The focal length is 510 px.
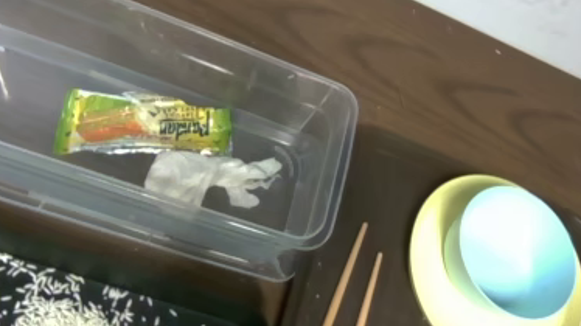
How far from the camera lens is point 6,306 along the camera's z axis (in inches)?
13.75

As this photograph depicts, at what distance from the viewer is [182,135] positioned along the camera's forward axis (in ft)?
1.374

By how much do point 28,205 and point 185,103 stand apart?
0.145 m

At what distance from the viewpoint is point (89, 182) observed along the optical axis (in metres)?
0.315

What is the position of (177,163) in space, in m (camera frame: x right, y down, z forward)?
(-0.087, 0.001, 0.392)

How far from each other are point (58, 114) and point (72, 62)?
4.8cm

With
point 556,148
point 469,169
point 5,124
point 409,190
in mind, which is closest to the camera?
point 5,124

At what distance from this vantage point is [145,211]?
35.9 cm

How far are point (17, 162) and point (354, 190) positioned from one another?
0.272 metres

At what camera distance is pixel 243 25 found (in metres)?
0.510

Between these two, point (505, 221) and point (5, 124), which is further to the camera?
point (505, 221)

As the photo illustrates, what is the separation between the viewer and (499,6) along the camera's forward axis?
1.855 feet

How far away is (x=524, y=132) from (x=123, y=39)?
0.423m

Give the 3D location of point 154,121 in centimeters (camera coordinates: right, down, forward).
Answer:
(-11.1, -3.3, 42.0)

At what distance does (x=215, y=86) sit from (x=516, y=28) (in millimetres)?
370

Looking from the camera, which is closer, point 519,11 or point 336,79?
point 336,79

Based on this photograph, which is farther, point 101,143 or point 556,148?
point 556,148

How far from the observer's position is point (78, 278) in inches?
14.53

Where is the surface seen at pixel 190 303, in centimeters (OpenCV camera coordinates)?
(-7.6, 10.8, 38.3)

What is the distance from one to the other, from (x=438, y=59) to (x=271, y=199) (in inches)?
10.57

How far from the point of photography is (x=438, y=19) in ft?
1.936

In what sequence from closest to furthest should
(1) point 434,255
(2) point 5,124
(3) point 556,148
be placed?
(2) point 5,124, (1) point 434,255, (3) point 556,148

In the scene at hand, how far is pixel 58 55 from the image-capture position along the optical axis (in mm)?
430
